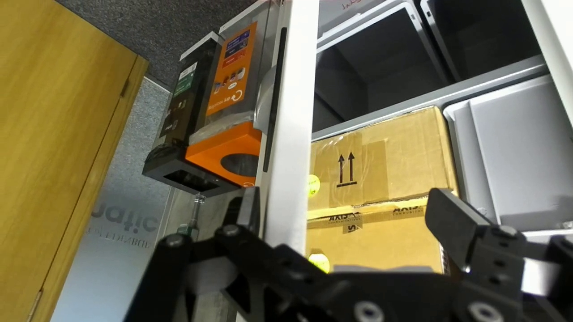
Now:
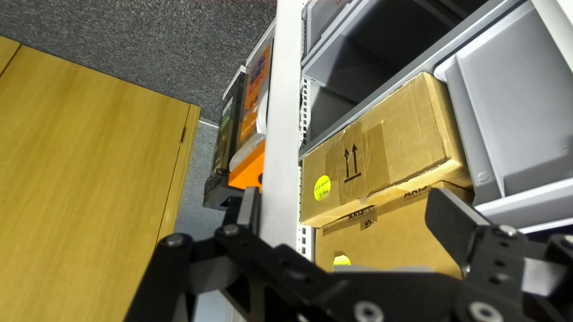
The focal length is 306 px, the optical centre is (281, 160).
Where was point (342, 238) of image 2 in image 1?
[320, 237]
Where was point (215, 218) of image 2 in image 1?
[147, 188]
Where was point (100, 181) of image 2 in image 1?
[12, 121]
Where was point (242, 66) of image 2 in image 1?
[213, 32]
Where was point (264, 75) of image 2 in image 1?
[247, 52]
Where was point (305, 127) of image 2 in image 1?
hidden
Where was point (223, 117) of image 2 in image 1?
[180, 81]
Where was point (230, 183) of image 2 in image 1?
[188, 157]
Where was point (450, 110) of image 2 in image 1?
[451, 146]
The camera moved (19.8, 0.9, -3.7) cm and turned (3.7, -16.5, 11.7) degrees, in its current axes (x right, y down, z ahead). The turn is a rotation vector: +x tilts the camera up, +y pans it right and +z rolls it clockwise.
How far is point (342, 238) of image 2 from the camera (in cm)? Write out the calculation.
In image 1: (320, 237)
Lens distortion: small
With the camera's turn undone = (320, 237) rotated by (-3.7, 16.5, -11.7) degrees = (436, 246)
Parallax in x = 436 - 342 = 94 px
Pixels from centre = 436 - 281 = 155 px
Depth = (focal length * move right - pixels from centre * move ahead) / parallax = (306 * 19.8 - 155 * (-3.7)) / 94 = (6058.8 - (-573.5)) / 94 = 6632.3 / 94 = 70.6 cm
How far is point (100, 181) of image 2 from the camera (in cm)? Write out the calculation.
In image 1: (12, 121)
Lens distortion: small
With the camera's turn undone = (12, 121) rotated by (-3.7, 16.5, -11.7) degrees = (139, 184)
Parallax in x = 139 - 100 = 39 px
Pixels from centre = 139 - 281 = -142 px
Depth = (focal length * move right - pixels from centre * move ahead) / parallax = (306 * 19.8 - (-142) * (-3.7)) / 39 = (6058.8 - 525.4) / 39 = 5533.4 / 39 = 141.9 cm
